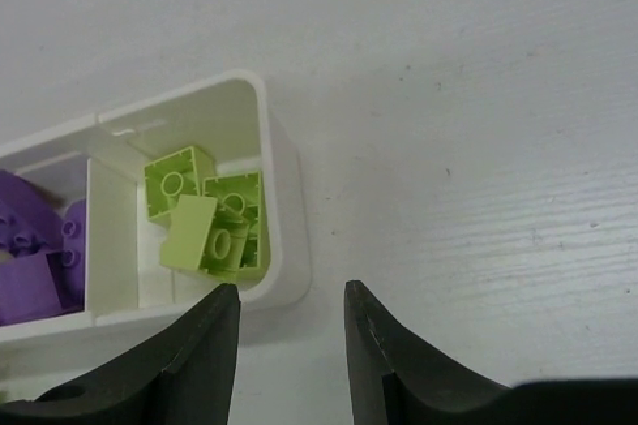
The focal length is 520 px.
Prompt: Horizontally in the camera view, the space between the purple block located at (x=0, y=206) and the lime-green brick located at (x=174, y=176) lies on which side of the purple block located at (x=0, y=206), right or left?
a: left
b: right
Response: b: right

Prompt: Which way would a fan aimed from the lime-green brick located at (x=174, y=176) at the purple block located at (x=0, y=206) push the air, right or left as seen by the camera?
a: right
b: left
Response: b: left

